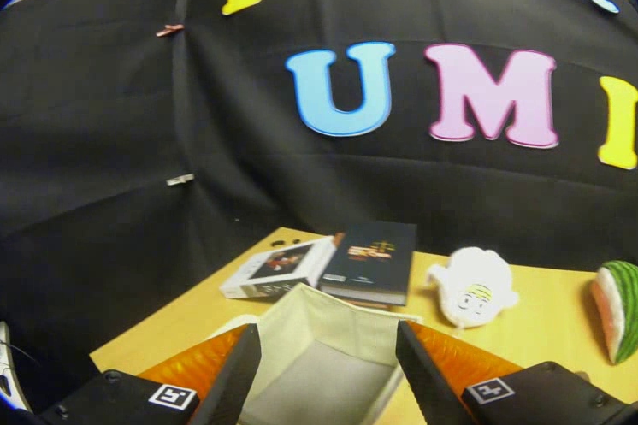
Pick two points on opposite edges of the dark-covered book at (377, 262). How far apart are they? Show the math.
Real size ≈ 15.7 cm
Opposite edges: (332, 255), (410, 268)
Size in the image = sqrt((410 - 332)^2 + (268 - 255)^2) = 79 px
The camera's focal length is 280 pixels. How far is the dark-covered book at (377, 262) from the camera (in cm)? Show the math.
Depth = focal length * real size / size in the image = 280 * 15.7 / 79 = 55.6 cm
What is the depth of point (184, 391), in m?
0.066
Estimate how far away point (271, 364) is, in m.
0.369
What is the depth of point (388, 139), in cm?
75.0
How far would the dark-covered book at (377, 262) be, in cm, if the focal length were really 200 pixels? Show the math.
Depth = focal length * real size / size in the image = 200 * 15.7 / 79 = 39.7 cm
